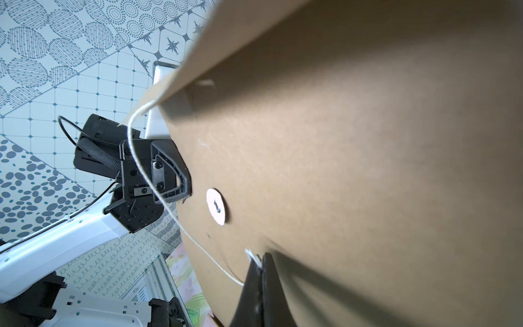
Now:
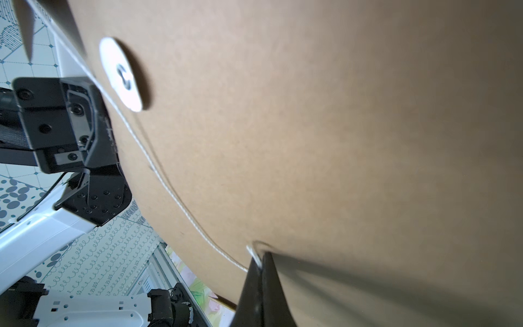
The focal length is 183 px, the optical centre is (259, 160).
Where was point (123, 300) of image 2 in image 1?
[127, 305]
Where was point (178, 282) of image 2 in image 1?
[174, 297]
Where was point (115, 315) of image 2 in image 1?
[119, 318]
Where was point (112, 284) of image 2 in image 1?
[108, 287]
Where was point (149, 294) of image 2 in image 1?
[150, 303]
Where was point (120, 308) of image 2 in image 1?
[124, 312]
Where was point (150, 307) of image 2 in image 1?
[150, 316]
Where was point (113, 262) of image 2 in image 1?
[115, 264]
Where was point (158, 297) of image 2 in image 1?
[158, 307]
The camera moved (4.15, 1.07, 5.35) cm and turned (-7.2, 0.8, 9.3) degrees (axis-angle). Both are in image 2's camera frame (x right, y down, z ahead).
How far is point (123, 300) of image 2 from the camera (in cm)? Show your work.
Match in image 1: (127, 305)
Lens distortion: small, but non-square pixels can throw off triangulation
Estimated depth ≈ 39.1 cm
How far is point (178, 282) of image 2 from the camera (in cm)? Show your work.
Match in image 1: (174, 297)
Lens distortion: small, but non-square pixels can throw off triangulation
Estimated depth ≈ 59.5 cm
